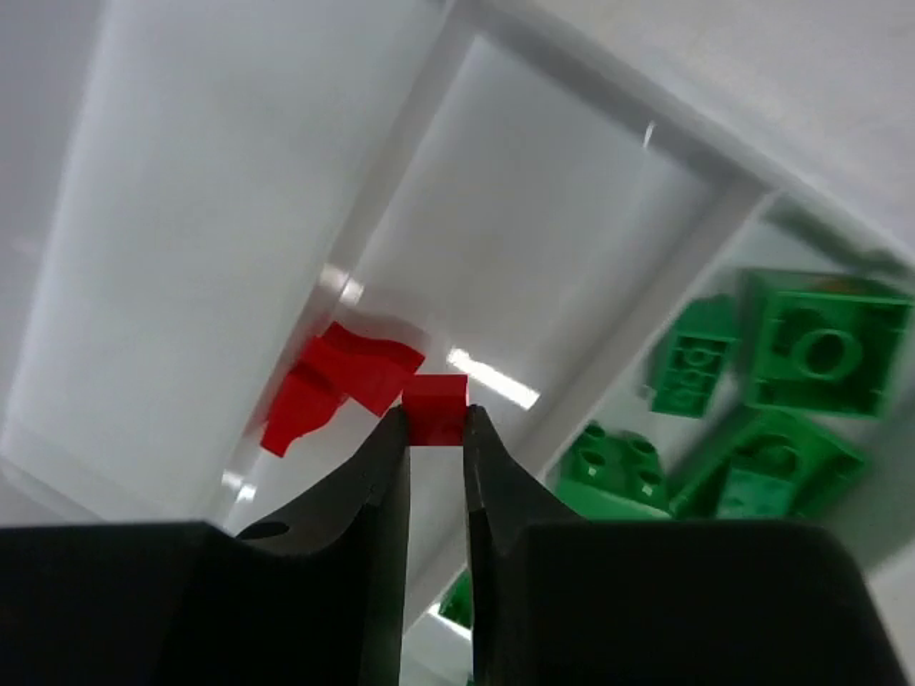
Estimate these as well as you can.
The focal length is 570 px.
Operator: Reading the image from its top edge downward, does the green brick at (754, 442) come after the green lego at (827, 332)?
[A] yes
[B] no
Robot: A
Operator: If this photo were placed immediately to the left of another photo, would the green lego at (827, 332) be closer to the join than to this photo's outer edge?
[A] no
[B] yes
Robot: B
